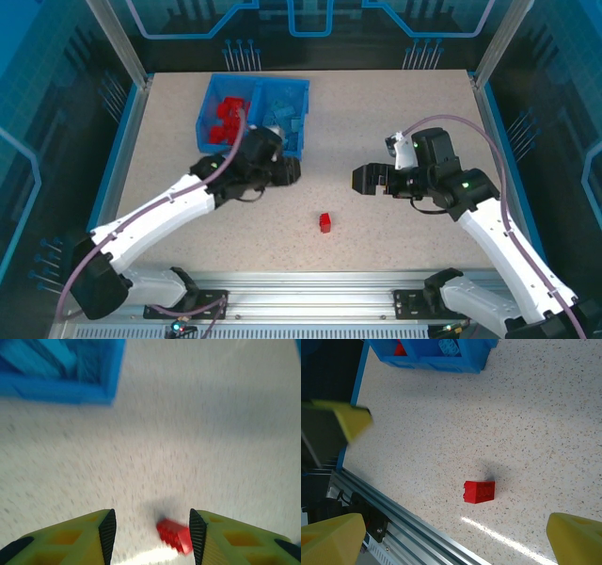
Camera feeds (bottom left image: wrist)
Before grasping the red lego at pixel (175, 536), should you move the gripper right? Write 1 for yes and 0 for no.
1
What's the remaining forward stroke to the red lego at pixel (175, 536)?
I'd say 9.5 cm.
